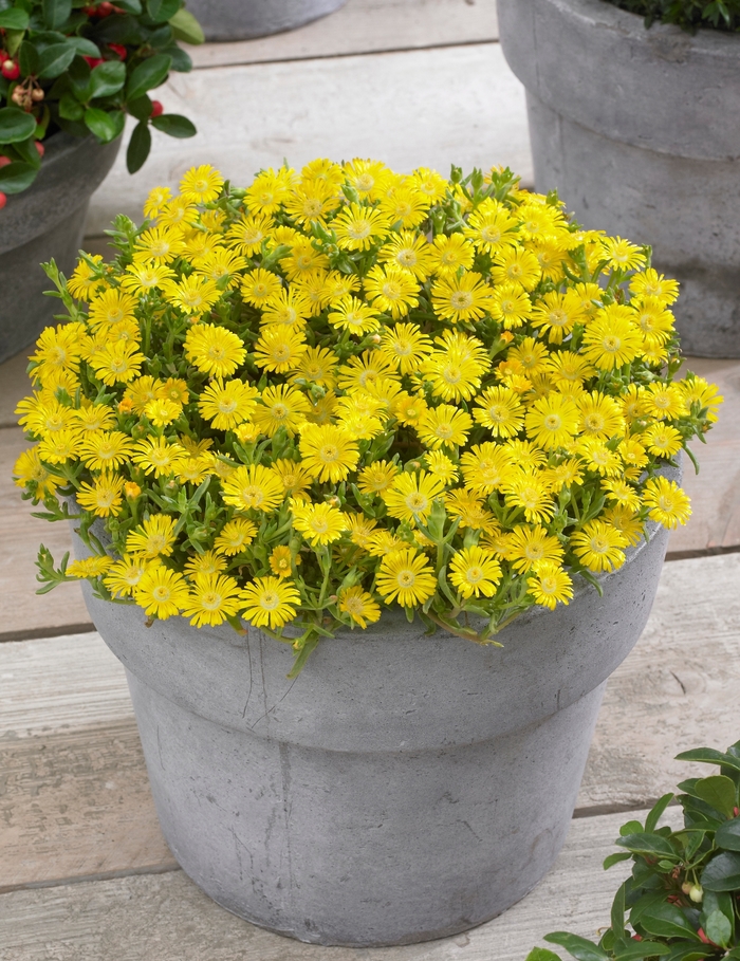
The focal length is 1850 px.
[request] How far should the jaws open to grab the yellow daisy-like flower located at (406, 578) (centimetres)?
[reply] Approx. 2.6 cm.
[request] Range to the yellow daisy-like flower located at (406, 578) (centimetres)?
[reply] Approx. 78.4 cm.
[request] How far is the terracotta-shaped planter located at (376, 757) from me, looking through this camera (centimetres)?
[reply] Approx. 87.2 cm.
